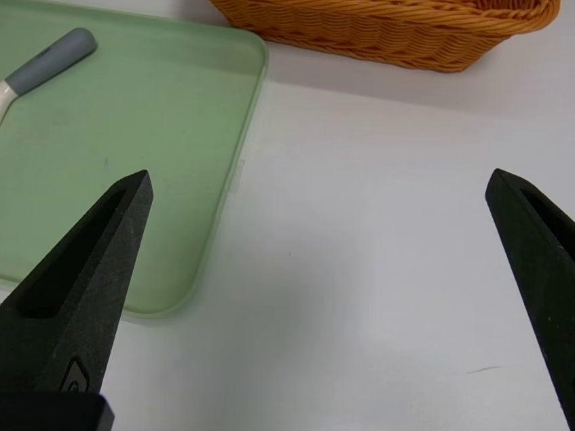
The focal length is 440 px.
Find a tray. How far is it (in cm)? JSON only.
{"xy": [113, 159], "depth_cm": 36.0}
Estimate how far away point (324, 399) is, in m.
0.279
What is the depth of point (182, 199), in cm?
34.3
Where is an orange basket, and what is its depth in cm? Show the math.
Position in the image: (371, 24)
Edges: (223, 14), (558, 14)
Size in the image = 558 - 223 = 335 px
True size ~ 26.0 cm
Distance = focal length * true size / size in the image = 440 * 26.0 / 335 = 34.1 cm
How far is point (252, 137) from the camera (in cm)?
36.9
